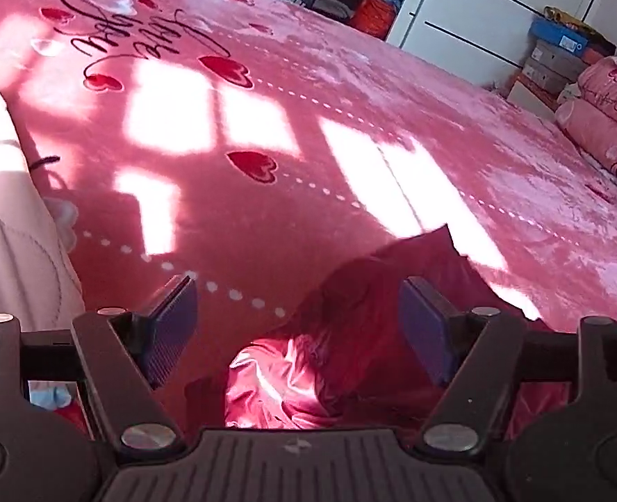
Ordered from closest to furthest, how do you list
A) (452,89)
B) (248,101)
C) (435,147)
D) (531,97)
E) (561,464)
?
(561,464)
(248,101)
(435,147)
(452,89)
(531,97)

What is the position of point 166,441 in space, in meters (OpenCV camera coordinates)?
(-0.019, 0.026, 0.065)

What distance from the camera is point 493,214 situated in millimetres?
669

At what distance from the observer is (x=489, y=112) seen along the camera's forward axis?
1.209 meters

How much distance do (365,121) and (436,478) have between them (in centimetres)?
72.1

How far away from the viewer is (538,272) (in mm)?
583

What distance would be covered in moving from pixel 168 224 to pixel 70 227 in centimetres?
7.8

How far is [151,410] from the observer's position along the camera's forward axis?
0.072m

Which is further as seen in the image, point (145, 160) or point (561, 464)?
point (145, 160)

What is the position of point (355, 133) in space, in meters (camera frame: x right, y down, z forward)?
(0.064, -0.159, 0.688)

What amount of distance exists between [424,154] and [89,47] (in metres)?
0.487

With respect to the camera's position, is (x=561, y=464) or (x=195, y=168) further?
(x=195, y=168)

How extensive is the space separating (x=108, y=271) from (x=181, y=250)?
0.202 feet

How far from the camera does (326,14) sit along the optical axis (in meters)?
2.197

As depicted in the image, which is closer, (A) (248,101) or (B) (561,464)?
(B) (561,464)

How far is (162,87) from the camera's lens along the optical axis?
1.821 ft

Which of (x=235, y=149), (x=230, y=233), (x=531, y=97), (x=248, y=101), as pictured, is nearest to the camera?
(x=230, y=233)

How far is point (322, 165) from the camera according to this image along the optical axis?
567 mm

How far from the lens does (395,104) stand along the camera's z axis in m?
0.891

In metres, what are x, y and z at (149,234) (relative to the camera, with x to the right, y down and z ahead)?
(-0.117, -0.010, 0.369)

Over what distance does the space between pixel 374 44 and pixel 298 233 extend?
99.7 centimetres

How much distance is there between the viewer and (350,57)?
3.472 feet

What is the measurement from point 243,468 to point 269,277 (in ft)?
1.068
